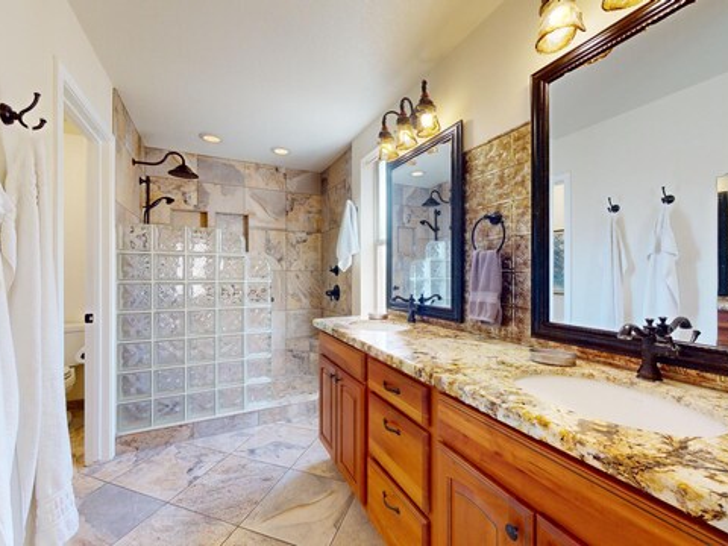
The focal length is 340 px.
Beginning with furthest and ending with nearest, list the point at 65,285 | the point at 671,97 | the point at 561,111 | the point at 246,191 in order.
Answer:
the point at 246,191, the point at 65,285, the point at 561,111, the point at 671,97

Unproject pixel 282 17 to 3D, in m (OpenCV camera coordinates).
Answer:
(-0.38, -1.18, 1.55)

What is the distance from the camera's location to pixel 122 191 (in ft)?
7.77

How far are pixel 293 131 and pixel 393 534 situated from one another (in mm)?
2757

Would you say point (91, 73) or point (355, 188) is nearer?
point (91, 73)

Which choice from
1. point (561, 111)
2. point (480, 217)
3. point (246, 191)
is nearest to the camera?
point (561, 111)

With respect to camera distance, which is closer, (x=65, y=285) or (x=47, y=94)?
(x=47, y=94)

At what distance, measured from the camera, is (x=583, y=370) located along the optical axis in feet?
3.48

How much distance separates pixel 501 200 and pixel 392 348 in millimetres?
816

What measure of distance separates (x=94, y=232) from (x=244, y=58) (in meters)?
1.36

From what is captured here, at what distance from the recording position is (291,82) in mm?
2090

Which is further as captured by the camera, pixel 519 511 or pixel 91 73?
pixel 91 73

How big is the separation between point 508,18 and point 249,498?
8.60 feet

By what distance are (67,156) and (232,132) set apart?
4.57 ft

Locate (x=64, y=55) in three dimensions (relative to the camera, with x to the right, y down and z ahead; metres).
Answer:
(-1.35, -0.98, 1.50)

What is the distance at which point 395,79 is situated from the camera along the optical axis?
2.07 metres

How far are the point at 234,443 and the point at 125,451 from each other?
27.1 inches

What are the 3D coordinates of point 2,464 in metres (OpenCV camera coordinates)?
(-0.80, 0.42, 0.73)

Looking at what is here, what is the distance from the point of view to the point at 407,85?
2.15 meters

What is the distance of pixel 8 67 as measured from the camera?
1091mm

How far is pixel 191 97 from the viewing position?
2289 millimetres

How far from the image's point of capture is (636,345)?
3.43ft

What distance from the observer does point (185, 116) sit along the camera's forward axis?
2.55 meters
